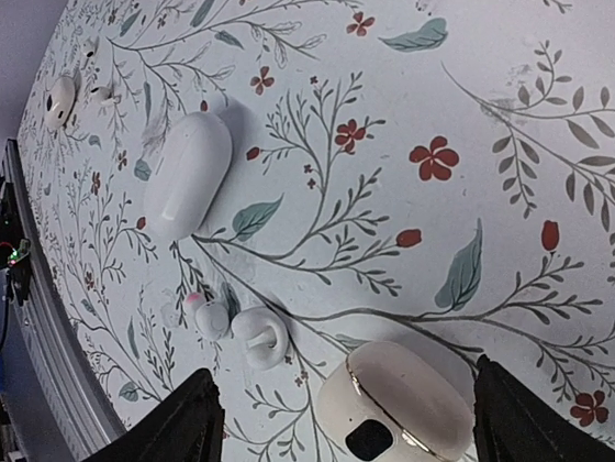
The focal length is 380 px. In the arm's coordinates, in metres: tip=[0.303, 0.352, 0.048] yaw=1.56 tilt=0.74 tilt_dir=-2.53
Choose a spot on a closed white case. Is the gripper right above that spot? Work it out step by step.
Closed white case: pixel (187, 176)
Going straight down, the gripper lands at: (372, 370)
Gap right in the picture ≈ -0.089 m
Gap up in the picture ≈ 0.072 m
Picture right, in the arm's axes = (cos(yaw), sin(yaw)) = (cos(1.56), sin(1.56)) = (0.011, 1.000)
Picture up, in the arm's axes = (-sin(yaw), cos(yaw)) = (-1.000, 0.011)
Move = gap right · picture right + gap up · picture up = -0.089 · (0.011, 1.000) + 0.072 · (-1.000, 0.011) = (-0.073, -0.088) m
Goal = tip + move = (0.303, 0.352) + (-0.073, -0.088) = (0.230, 0.264) m
Distance to move = √((-0.073)² + (-0.088)²) = 0.114 m
Lined up (within 0.02 m)? 0.114 ≥ 0.02, so no
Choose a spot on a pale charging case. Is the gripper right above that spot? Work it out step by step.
Pale charging case: pixel (427, 403)
Going straight down, the gripper lands at: (372, 370)
Gap right in the picture ≈ 0.017 m
Gap up in the picture ≈ -0.011 m
Picture right, in the arm's axes = (cos(yaw), sin(yaw)) = (cos(1.56), sin(1.56)) = (0.011, 1.000)
Picture up, in the arm's axes = (-sin(yaw), cos(yaw)) = (-1.000, 0.011)
Move = gap right · picture right + gap up · picture up = 0.017 · (0.011, 1.000) + (-0.011) · (-1.000, 0.011) = (0.011, 0.017) m
Goal = tip + move = (0.303, 0.352) + (0.011, 0.017) = (0.314, 0.369) m
Distance to move = √(0.011² + 0.017²) = 0.02025 m
Lined up (within 0.02 m)? 0.02025 ≥ 0.02, so no
